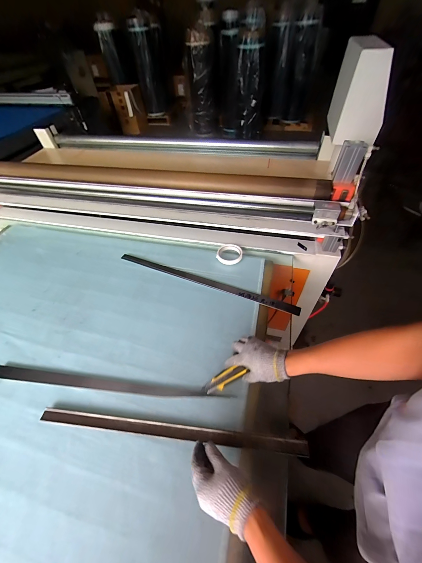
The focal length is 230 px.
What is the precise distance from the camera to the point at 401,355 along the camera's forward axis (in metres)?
0.349

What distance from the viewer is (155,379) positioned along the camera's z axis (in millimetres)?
573

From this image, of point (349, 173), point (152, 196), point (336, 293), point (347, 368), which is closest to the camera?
point (347, 368)

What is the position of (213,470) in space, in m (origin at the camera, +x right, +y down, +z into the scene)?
(0.005, 0.311, 0.372)

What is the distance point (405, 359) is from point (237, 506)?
1.086 feet

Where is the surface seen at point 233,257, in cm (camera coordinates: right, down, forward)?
(8.7, -9.0, 85.9)

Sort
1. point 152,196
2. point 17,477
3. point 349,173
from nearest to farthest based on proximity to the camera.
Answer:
point 17,477
point 349,173
point 152,196

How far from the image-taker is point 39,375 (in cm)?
58.3

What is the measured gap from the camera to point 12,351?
0.644m

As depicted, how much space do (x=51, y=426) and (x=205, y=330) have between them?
0.421 meters

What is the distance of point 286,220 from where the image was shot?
0.732m

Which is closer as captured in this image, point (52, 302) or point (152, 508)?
point (152, 508)

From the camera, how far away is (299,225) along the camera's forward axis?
728 millimetres

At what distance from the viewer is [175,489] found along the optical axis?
44.3 cm

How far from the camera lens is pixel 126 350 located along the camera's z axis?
0.629m

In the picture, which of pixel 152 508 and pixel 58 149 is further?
pixel 58 149

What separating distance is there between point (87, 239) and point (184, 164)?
0.720m

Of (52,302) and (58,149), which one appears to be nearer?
(52,302)

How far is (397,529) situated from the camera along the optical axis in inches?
10.95

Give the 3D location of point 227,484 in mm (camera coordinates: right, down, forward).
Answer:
(26, 308, 343)

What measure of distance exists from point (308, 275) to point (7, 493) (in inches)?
39.29

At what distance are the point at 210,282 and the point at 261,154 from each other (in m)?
0.779

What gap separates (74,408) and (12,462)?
136 millimetres
